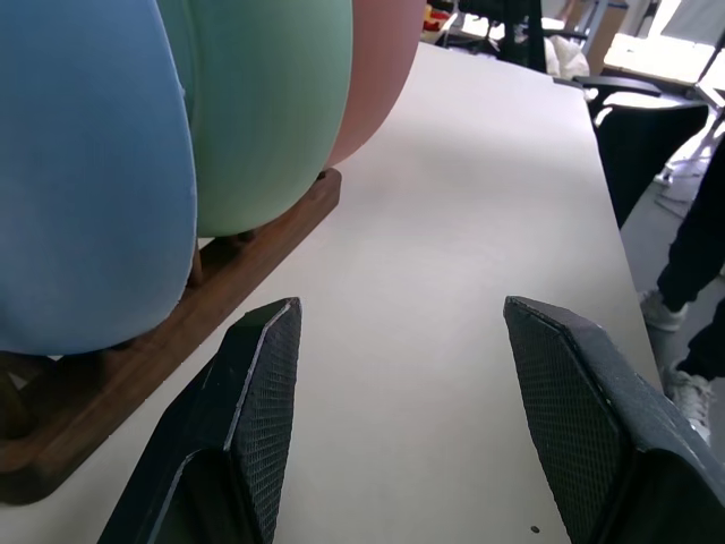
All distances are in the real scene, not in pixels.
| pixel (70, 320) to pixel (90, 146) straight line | 0.054 meters. |
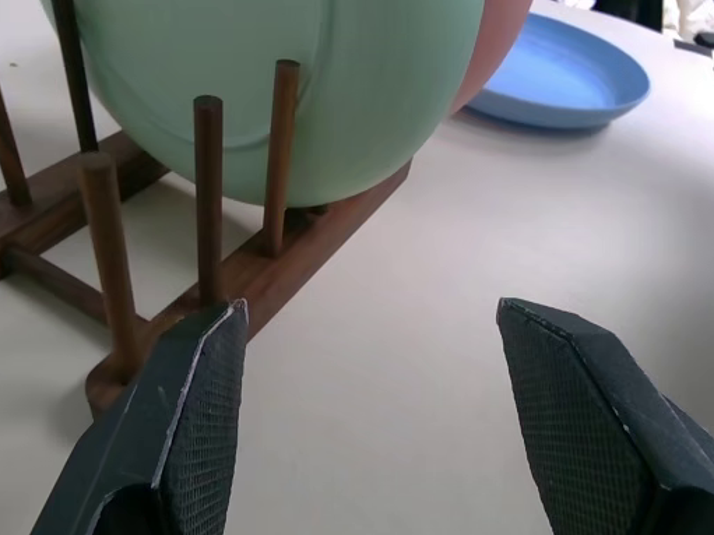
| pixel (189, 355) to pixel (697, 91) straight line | 0.573 meters. |
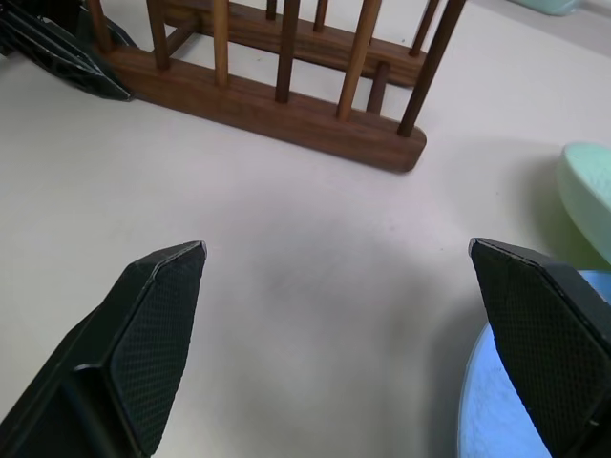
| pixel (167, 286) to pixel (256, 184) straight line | 0.148 meters. |
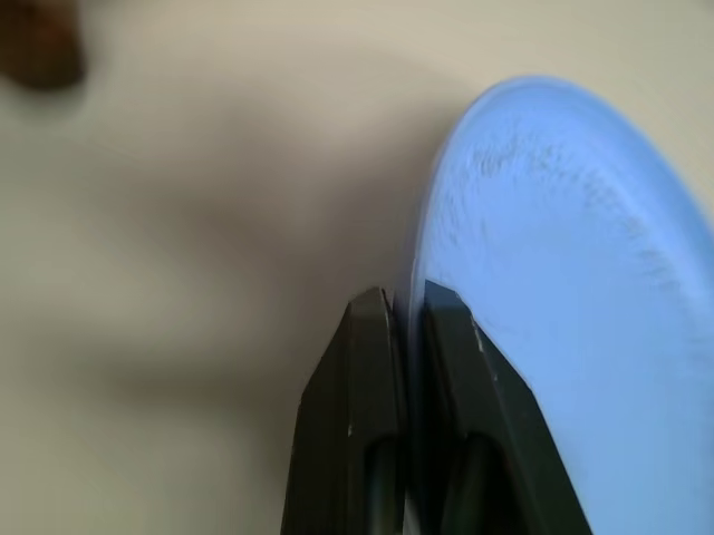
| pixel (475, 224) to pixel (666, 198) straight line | 0.119 meters. |
